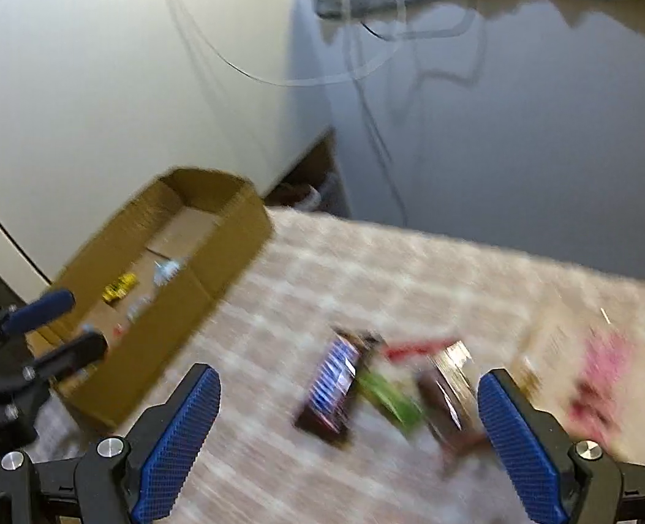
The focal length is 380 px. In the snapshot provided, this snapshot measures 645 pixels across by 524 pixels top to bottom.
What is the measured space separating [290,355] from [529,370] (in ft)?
0.564

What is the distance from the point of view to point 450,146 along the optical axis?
0.671 meters

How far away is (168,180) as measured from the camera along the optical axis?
1.396 ft

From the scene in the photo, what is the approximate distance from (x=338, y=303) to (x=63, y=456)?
298 mm

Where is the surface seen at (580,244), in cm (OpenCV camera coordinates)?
(51.9, -3.9, 63.2)

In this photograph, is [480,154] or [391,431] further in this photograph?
[480,154]

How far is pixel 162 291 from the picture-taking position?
10.77 inches

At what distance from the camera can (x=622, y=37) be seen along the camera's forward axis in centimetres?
33.8

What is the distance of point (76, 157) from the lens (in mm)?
376

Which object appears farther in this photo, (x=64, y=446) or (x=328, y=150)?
(x=328, y=150)

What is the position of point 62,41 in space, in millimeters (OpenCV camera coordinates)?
(-310, -259, 306)

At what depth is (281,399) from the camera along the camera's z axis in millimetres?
251

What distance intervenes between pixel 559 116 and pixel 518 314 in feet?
1.483

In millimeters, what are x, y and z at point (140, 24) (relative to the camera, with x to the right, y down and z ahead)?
(-245, -314, 383)

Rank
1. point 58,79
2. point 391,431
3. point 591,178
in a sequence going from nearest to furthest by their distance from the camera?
point 391,431, point 58,79, point 591,178

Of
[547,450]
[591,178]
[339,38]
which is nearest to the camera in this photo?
[547,450]

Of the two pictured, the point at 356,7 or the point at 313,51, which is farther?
the point at 313,51

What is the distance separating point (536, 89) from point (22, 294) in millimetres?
780

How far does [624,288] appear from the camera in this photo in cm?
22.3

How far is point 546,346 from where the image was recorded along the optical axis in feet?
0.535

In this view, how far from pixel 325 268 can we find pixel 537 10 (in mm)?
495

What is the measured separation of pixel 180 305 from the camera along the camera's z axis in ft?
0.964

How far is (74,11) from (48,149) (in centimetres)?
17.3
